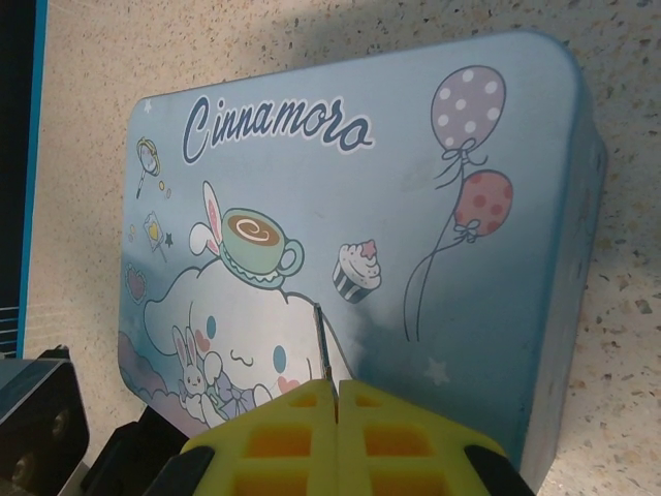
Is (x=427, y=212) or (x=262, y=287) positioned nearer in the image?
(x=427, y=212)

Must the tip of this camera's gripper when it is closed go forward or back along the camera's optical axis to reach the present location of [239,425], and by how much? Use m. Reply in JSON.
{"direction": "back", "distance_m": 0.023}

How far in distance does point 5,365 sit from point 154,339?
1.87 inches

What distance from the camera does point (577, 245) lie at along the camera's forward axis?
9.8 centimetres

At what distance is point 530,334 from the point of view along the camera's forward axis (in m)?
0.076

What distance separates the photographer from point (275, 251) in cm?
11.8

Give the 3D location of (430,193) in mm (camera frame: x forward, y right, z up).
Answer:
(88, 21, 13)

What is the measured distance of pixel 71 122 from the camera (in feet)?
1.386

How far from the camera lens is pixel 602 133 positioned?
0.129m

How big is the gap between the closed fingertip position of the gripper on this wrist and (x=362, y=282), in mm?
28

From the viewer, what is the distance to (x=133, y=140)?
0.169 metres

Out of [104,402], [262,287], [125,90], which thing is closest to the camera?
[262,287]

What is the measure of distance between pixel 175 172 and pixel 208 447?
0.370ft

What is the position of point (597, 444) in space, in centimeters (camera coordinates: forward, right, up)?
(13.1, 8.7, -6.3)

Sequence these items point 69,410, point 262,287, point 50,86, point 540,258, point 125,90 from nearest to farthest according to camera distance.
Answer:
point 540,258 < point 262,287 < point 69,410 < point 125,90 < point 50,86

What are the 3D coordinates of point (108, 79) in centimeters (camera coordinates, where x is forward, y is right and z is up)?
(36.4, -20.3, 15.7)

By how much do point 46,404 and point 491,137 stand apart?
15.2 cm

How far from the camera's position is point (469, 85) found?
0.271 ft

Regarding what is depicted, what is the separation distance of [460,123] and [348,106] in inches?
1.20

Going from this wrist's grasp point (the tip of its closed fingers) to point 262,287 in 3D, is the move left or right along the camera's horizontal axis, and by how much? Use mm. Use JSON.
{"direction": "left", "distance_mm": 22}

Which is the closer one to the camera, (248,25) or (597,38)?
(597,38)

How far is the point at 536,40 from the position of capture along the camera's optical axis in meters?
0.076

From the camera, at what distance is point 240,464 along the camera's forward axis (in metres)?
0.059

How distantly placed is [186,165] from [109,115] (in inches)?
11.04

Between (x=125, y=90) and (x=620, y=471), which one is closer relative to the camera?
(x=620, y=471)

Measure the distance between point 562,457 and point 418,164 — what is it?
0.390 ft

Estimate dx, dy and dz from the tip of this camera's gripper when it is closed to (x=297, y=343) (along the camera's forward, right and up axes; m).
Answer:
(0.020, -0.011, 0.009)
